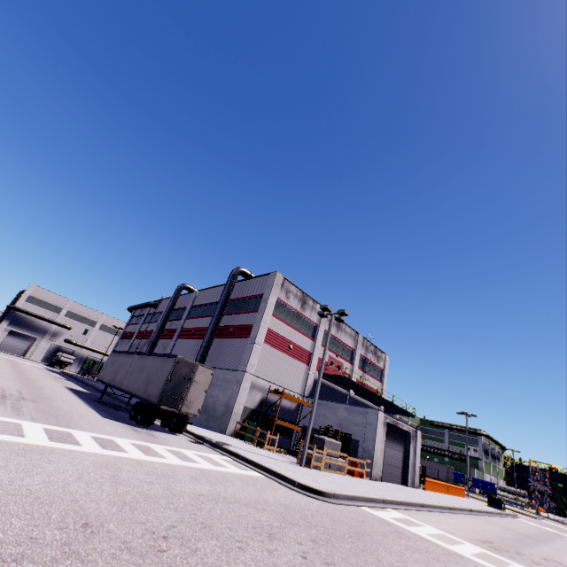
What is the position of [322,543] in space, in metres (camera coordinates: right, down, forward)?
(0.88, 5.81, 6.34)

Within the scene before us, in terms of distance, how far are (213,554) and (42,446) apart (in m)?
5.63

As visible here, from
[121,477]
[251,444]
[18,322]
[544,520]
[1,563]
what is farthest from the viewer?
[18,322]

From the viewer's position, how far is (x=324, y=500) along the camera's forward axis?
34.7 ft

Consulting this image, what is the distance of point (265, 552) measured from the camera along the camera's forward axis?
507 centimetres

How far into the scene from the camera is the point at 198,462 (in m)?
10.9

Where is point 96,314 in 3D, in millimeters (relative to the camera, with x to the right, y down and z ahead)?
(-48372, 7891, 73188)

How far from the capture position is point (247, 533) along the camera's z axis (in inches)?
222

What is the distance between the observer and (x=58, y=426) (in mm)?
9742

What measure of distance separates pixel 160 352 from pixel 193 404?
2428 cm

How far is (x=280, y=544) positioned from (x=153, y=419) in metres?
12.6

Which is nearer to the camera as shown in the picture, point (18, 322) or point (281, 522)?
point (281, 522)

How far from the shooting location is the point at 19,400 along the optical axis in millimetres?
12422

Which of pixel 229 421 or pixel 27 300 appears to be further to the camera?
pixel 27 300

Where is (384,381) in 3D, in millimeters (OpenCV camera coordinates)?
(14309, 13931, 40344)

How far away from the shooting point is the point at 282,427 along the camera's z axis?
2638 centimetres

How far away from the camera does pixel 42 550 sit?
11.1ft

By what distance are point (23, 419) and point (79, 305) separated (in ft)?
246

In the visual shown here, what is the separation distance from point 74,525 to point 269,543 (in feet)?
11.3

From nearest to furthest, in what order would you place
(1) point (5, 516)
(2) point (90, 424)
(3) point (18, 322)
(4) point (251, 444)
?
(1) point (5, 516)
(2) point (90, 424)
(4) point (251, 444)
(3) point (18, 322)

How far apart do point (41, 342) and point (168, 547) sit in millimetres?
81376

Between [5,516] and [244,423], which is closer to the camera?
[5,516]

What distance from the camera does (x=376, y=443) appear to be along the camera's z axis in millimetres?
22062
